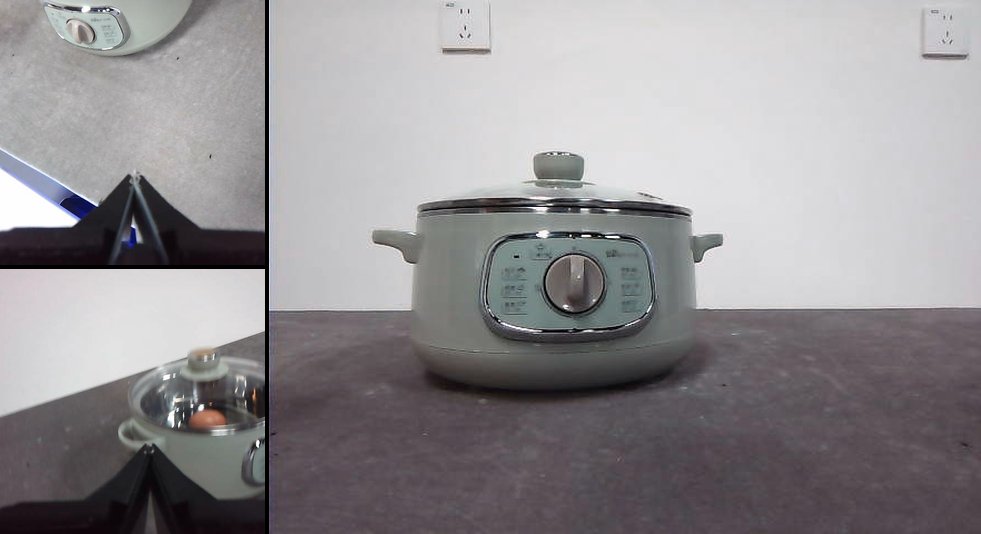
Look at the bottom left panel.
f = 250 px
| Euclidean distance the surface at column 35, row 334 to the pot at column 217, row 452 | 581 millimeters |
| Euclidean distance the surface at column 30, row 440 to the brown-orange egg at column 207, row 418 | 410 millimeters |
| Euclidean distance the surface at column 123, row 453 to the surface at column 10, row 295 | 470 millimeters |
| Euclidean distance the surface at column 177, row 411 to the surface at column 31, row 457 | 313 millimeters |
| sensor-to-brown-orange egg at column 207, row 418 distance | 390 millimeters |
